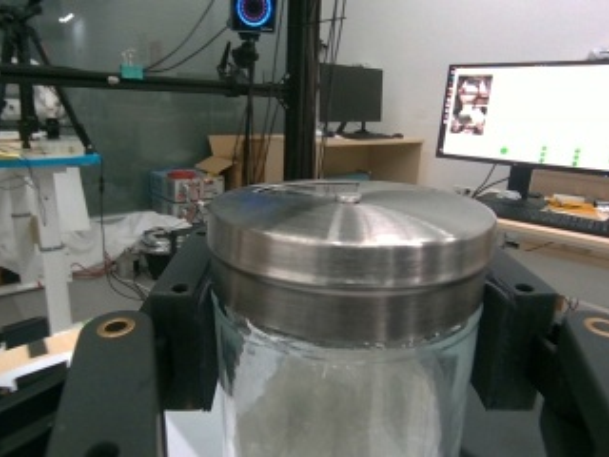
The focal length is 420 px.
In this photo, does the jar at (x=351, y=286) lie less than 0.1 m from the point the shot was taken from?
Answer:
yep
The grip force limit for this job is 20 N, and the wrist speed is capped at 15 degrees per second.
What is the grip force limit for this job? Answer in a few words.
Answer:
20 N
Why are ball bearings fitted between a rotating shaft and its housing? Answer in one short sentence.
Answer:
They reduce friction so that the shaft can turn smoothly.
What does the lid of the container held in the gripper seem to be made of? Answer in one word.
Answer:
Metal
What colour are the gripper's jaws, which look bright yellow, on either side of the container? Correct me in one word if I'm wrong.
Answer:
Black
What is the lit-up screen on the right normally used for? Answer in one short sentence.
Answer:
It is used to display images and information from a computer.
